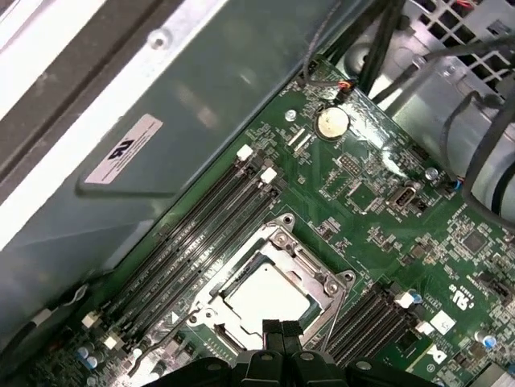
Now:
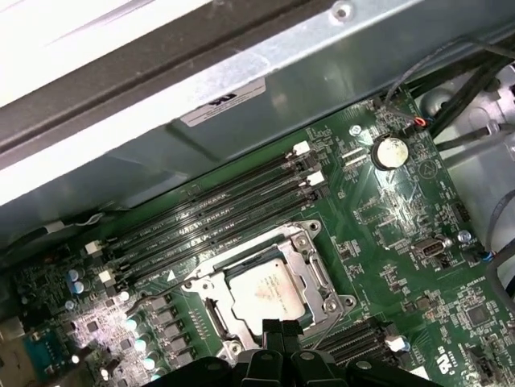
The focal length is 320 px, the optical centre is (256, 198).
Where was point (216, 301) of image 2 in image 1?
[223, 325]
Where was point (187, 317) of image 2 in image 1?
[204, 349]
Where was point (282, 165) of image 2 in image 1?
[236, 174]
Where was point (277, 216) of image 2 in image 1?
[249, 223]
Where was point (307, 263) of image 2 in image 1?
[294, 256]
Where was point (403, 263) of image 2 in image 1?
[385, 220]
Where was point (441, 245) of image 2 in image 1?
[411, 191]
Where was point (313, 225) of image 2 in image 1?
[287, 218]
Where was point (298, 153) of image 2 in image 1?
[243, 158]
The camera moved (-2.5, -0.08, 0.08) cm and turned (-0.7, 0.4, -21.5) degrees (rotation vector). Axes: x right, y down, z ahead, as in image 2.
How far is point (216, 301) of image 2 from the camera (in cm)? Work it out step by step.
Same point in image 1: (223, 325)
Lens distortion: small
With the camera's turn undone = (223, 325) rotated by (0.7, -0.4, 21.5) degrees = (178, 300)
Parallax in x = 178 - 216 = -38 px
Pixels from centre = 178 - 256 = -78 px
Depth = (focal length * move right - pixels from centre * move ahead) / parallax = (320 * (-2.5) - (-78) * 0.08) / (-38) = (-800 - (-6.24)) / (-38) = -793.76 / (-38) = 20.9 cm
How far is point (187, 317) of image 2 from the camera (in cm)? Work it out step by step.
Same point in image 1: (204, 349)
Lens distortion: small
With the camera's turn undone = (204, 349) rotated by (0.7, -0.4, 21.5) degrees = (151, 315)
Parallax in x = 151 - 187 = -36 px
Pixels from centre = 151 - 256 = -105 px
Depth = (focal length * move right - pixels from centre * move ahead) / parallax = (320 * (-2.5) - (-105) * 0.08) / (-36) = (-800 - (-8.4)) / (-36) = -791.6 / (-36) = 22.0 cm
